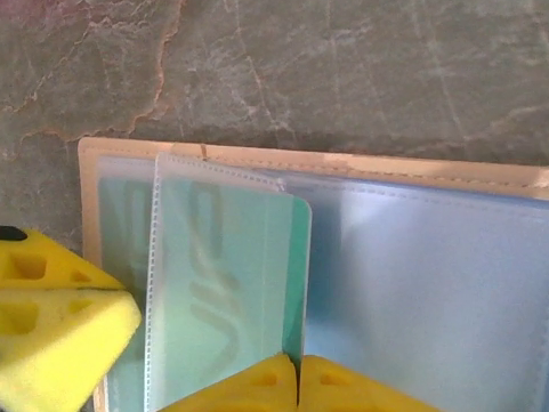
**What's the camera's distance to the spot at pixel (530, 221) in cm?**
7.4 cm

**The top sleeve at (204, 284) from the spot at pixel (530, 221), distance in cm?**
7.7 cm

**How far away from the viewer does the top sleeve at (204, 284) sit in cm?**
11.7 cm

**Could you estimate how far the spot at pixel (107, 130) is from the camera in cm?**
15.7 cm

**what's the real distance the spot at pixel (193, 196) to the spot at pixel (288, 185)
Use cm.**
2.7 cm

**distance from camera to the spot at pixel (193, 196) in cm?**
11.8 cm

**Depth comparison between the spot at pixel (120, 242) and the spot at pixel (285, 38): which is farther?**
the spot at pixel (120, 242)

